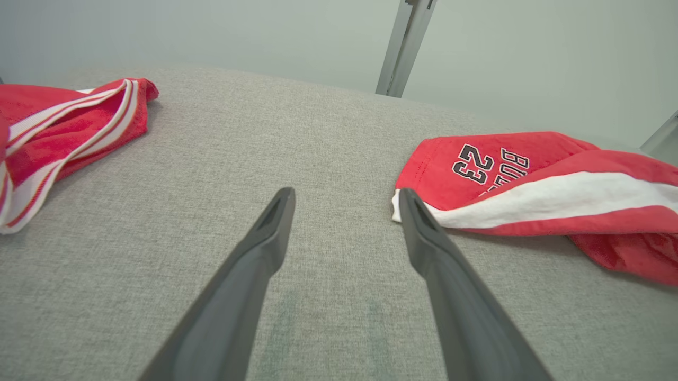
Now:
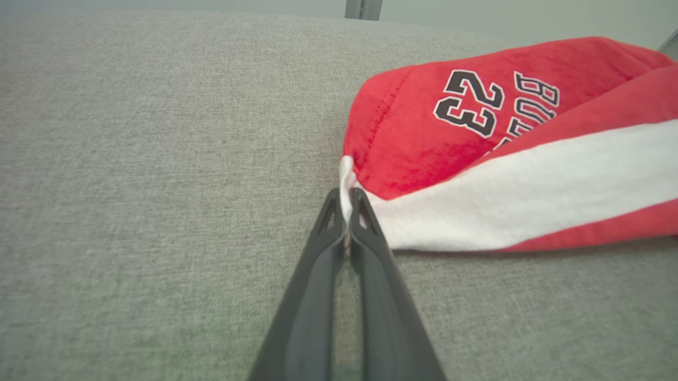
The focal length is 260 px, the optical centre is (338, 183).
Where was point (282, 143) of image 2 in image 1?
[345, 171]
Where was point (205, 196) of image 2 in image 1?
[307, 191]
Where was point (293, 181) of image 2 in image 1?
[352, 191]
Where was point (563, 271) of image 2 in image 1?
[500, 260]
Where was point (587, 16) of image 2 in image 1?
[579, 105]
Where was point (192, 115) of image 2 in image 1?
[294, 149]
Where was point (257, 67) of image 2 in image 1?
[328, 125]
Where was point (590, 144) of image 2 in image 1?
[515, 191]
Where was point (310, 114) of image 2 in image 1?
[360, 157]
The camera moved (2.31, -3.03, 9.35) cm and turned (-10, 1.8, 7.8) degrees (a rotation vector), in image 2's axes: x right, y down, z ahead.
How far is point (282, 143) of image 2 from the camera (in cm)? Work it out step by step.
Match in image 1: (345, 171)
Lens distortion: small
With the camera's turn undone = (345, 171) rotated by (10, -1.8, -7.8) degrees = (332, 125)
Disparity in x = 332 - 282 = 50 px
Pixels from centre = 332 - 338 = -6 px
Depth = (focal length × move right - pixels from centre × move ahead) / disparity = (260 × 2.31 - (-6) × 9.35) / 50 = (600.6 - (-56.1)) / 50 = 656.7 / 50 = 13.1 cm
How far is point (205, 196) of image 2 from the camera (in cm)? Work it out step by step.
Match in image 1: (307, 191)
Lens distortion: small
With the camera's turn undone = (307, 191) rotated by (10, -1.8, -7.8) degrees = (297, 150)
Disparity in x = 297 - 205 = 92 px
Pixels from centre = 297 - 338 = -41 px
Depth = (focal length × move right - pixels from centre × move ahead) / disparity = (260 × 2.31 - (-41) × 9.35) / 92 = (600.6 - (-383.35)) / 92 = 983.95 / 92 = 10.7 cm
